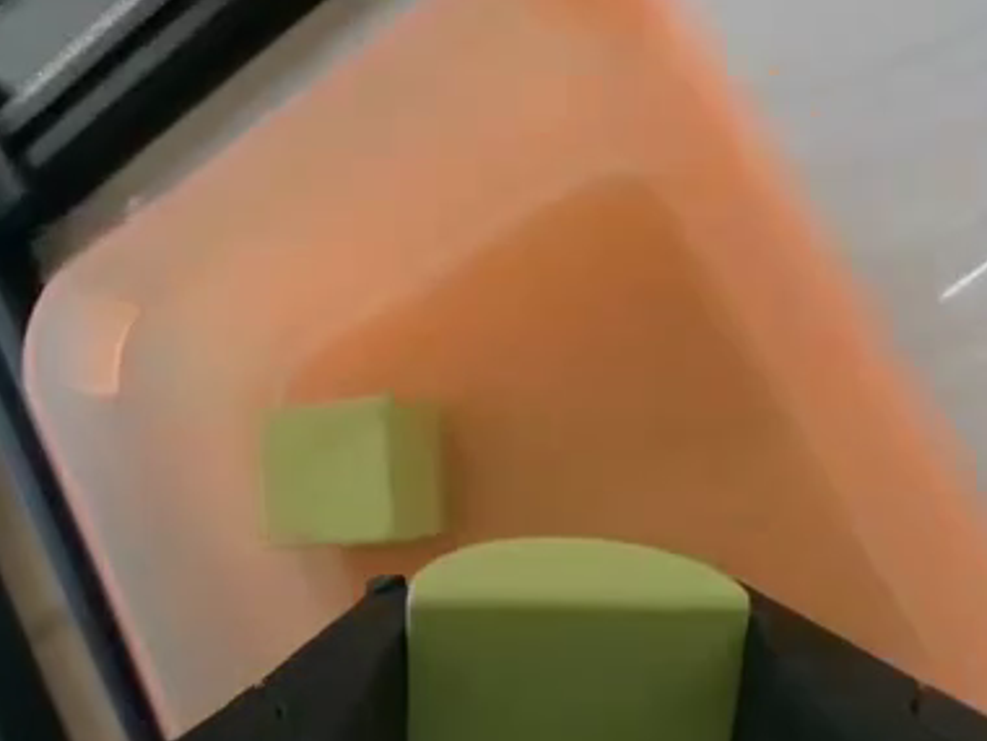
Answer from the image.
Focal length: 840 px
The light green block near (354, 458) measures 41 mm across.
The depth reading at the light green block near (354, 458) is 177 mm.
